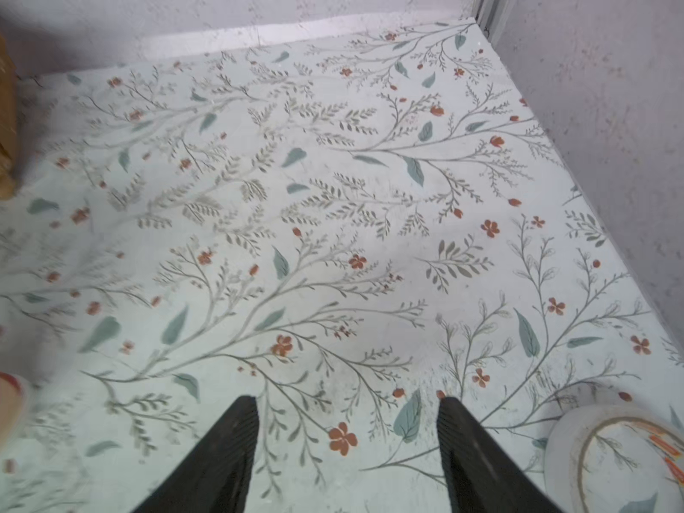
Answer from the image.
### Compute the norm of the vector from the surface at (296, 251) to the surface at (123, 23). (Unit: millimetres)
403

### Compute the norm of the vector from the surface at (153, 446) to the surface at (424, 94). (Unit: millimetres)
412

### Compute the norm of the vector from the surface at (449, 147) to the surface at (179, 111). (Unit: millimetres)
322

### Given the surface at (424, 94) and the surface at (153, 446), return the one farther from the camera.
surface at (424, 94)

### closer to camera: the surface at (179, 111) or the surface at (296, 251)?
surface at (296, 251)

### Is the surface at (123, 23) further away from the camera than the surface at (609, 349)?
Yes

